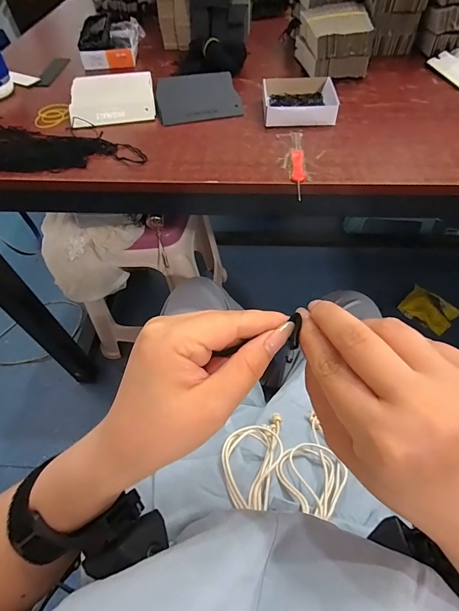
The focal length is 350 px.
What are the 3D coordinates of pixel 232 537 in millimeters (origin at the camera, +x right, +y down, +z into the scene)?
(2, 120, 178)

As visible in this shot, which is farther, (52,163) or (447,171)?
(52,163)

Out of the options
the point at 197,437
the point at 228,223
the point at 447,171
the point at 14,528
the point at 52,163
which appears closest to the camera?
the point at 197,437

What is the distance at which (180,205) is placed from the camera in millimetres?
775

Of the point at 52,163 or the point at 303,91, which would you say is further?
the point at 303,91

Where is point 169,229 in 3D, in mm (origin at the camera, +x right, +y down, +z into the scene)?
(-134, -170, 774)

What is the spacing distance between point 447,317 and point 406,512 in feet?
3.782

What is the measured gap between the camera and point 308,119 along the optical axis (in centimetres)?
50.2

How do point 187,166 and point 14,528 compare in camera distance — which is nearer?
point 14,528

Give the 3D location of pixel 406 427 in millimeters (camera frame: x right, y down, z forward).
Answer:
(64, 44, 125)

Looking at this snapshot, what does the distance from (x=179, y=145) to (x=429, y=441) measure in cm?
48.0

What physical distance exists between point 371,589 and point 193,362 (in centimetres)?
12.9

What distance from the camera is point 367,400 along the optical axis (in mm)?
137

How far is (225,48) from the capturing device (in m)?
0.614

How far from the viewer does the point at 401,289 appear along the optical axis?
1.306m

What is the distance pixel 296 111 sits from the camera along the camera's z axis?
1.628 feet

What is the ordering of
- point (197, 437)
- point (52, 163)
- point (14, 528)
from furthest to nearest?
point (52, 163)
point (14, 528)
point (197, 437)

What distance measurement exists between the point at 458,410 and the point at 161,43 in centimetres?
88.7

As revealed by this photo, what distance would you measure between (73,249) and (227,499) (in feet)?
2.067

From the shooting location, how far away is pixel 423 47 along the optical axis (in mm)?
639

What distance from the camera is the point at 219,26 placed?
686 mm

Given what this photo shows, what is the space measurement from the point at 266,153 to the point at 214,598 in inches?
18.35

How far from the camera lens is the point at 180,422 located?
0.157 meters
